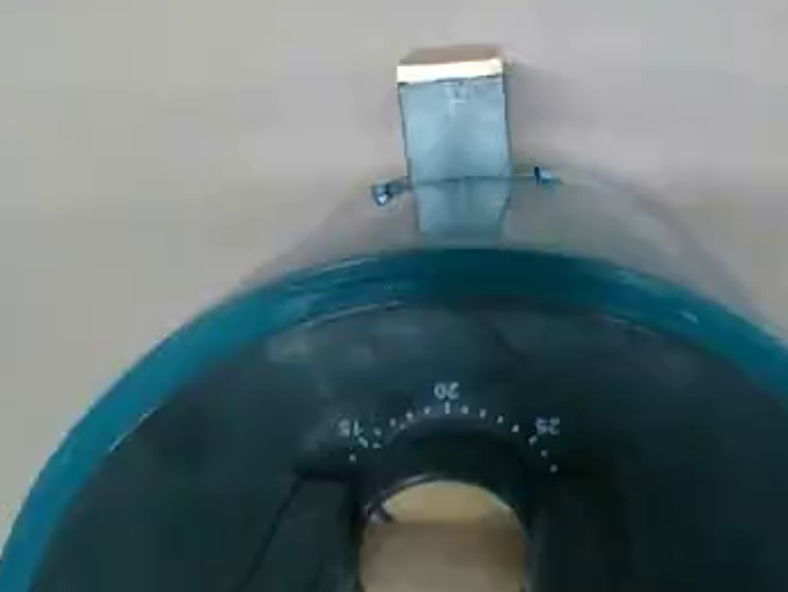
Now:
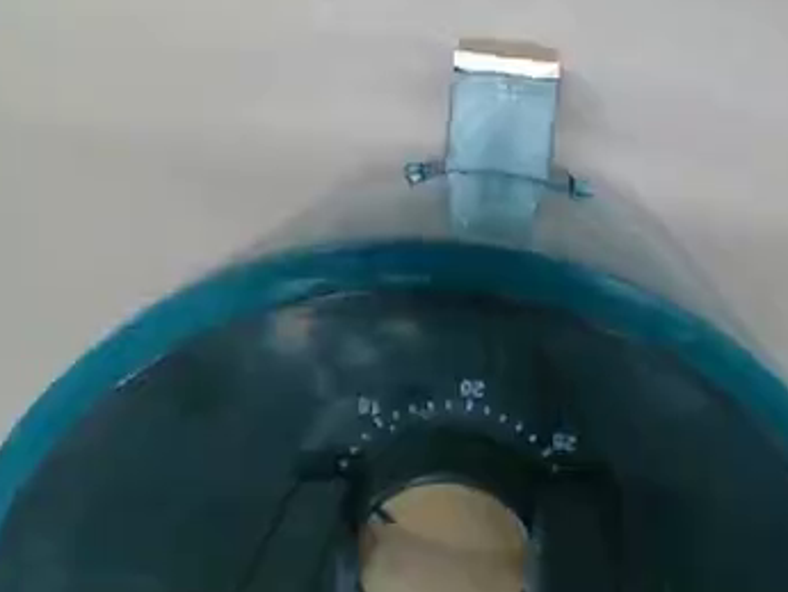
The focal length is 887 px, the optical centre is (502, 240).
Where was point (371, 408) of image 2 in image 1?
[352, 428]
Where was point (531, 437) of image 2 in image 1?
[513, 428]
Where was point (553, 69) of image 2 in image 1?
[495, 65]
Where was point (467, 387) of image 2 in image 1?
[441, 390]
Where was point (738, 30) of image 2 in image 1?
out of view
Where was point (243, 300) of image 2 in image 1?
[213, 346]
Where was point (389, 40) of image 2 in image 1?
[341, 70]
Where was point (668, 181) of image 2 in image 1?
[642, 154]
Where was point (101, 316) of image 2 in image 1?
hidden
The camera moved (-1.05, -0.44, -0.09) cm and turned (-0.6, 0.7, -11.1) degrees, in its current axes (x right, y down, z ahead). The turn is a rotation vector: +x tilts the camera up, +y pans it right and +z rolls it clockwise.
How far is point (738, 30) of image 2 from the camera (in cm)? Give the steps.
Match in image 1: out of view, so can't triangulate
Estimated depth ≈ 41.2 cm
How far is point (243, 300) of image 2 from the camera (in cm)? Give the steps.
Match in image 1: (213, 346)
Lens distortion: small
With the camera's turn undone = (213, 346) rotated by (0.6, -0.7, 11.1) degrees = (187, 278)
Disparity in x = 187 − 243 = -56 px
Pixels from centre = 187 − 502 = -315 px
Depth = (focal length × move right − pixels from centre × move ahead) / disparity = (887 × (-1.05) − (-315) × (-0.09)) / (-56) = (-931.35 − 28.35) / (-56) = -959.7 / (-56) = 17.1 cm
